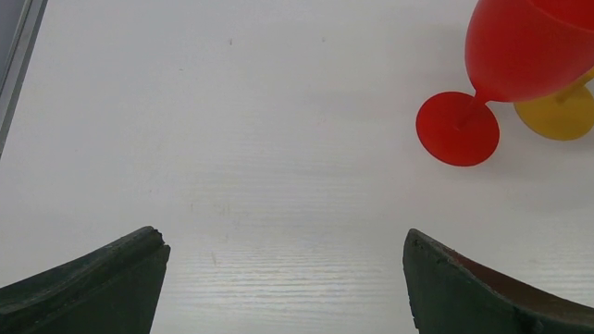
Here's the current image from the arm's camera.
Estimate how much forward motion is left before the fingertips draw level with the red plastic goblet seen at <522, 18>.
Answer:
0.117 m
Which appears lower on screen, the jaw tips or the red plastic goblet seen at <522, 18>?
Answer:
The jaw tips
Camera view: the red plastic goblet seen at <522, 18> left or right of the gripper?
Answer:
Right
